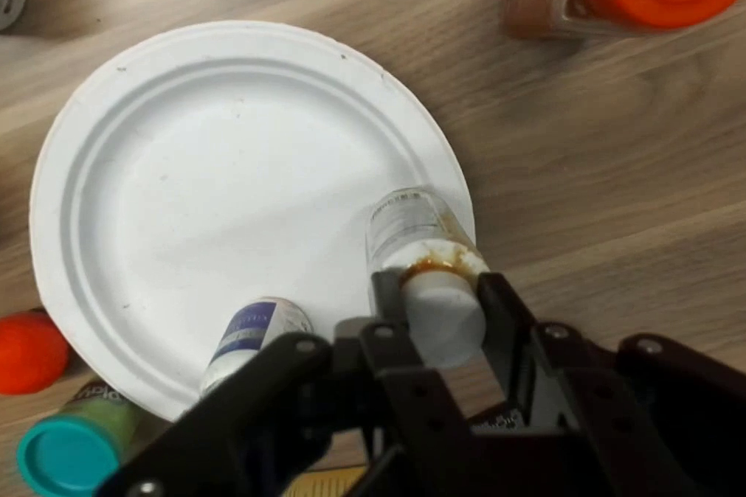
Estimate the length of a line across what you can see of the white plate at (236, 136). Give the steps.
Actual size ≈ 20.7 cm
Edge pixels: (49, 310), (399, 82)
Size in the image = √((399 − 49)² + (310 − 82)²) = 418 px
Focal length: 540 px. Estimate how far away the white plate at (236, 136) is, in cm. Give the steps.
Depth = focal length × actual size / size in the image = 540 × 20.7 / 418 = 26.7 cm
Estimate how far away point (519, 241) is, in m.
0.279
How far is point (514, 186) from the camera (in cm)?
27.0
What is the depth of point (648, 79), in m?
0.251
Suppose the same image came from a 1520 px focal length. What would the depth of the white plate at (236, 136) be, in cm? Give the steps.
Depth = focal length × actual size / size in the image = 1520 × 20.7 / 418 = 75.3 cm
